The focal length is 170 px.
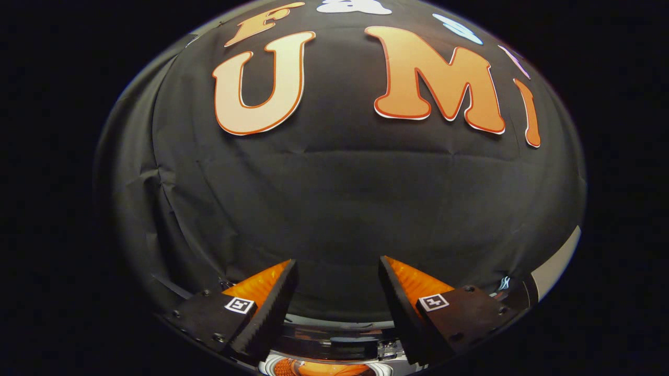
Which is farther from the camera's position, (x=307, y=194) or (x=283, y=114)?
(x=307, y=194)

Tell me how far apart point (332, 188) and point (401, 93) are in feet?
0.943

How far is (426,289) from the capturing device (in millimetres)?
84

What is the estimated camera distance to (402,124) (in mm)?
306

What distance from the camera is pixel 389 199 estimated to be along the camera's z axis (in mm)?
380

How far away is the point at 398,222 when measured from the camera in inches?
15.86

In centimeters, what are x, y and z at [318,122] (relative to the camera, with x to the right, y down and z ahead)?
(-4.4, -17.2, 32.7)

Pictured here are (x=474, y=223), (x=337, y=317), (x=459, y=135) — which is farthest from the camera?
(x=337, y=317)

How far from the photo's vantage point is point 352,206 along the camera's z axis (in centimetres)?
40.0

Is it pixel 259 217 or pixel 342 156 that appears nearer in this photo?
pixel 342 156

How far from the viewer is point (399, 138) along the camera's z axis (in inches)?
12.64

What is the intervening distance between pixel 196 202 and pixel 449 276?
0.965 m

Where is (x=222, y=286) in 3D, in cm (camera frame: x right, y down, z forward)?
(-55.7, 50.3, 56.2)

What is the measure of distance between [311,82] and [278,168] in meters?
0.241

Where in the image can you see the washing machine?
(329,350)

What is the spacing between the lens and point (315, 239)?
45.9 centimetres

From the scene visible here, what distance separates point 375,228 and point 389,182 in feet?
0.462

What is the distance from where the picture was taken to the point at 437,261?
0.447 metres
